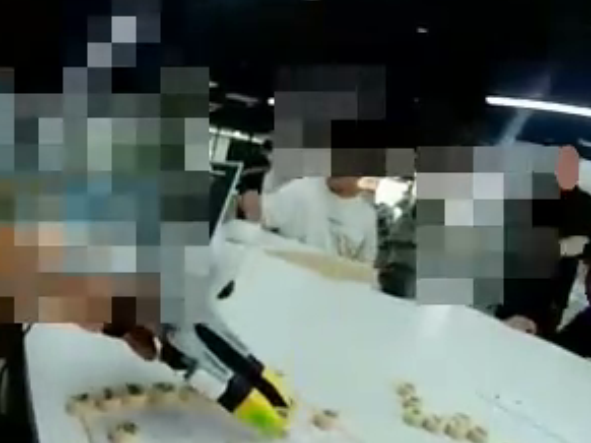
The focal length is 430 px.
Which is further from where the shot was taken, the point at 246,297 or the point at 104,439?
the point at 246,297

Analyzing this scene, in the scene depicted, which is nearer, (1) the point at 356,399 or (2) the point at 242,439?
(2) the point at 242,439

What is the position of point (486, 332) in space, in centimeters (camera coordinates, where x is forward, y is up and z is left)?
(97.6, -26.4, -48.1)

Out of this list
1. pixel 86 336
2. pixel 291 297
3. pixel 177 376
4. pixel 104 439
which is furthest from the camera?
pixel 291 297

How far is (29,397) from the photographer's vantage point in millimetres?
343

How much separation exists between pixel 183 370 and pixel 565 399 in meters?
0.653

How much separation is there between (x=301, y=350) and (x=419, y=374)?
0.187m

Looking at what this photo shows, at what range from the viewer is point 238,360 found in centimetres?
38.1

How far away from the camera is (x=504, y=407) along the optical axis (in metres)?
0.527

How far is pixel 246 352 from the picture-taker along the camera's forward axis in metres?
0.402

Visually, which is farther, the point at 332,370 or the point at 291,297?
the point at 291,297

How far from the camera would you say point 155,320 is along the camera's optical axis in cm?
34.8

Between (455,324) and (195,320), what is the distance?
80.3 cm

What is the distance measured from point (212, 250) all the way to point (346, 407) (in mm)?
250

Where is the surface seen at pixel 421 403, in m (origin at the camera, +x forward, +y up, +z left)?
(0.505, -0.234, -0.165)

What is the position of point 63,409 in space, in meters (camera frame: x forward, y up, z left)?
(0.338, -0.163, 0.227)

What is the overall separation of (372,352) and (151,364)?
1.184 ft

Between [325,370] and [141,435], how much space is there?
29.3cm

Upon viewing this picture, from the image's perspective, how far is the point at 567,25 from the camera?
2.399 meters

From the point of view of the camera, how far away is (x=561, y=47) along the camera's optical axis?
106.99 inches

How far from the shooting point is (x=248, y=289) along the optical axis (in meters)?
0.917

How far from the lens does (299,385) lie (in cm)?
49.6

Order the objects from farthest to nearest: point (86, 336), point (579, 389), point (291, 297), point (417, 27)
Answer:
point (417, 27)
point (291, 297)
point (579, 389)
point (86, 336)
